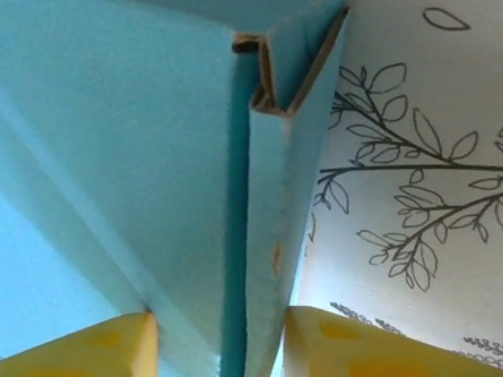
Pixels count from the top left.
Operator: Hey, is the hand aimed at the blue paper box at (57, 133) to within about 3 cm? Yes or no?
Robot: no
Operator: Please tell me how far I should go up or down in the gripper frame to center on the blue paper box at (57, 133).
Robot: up 3.7 cm
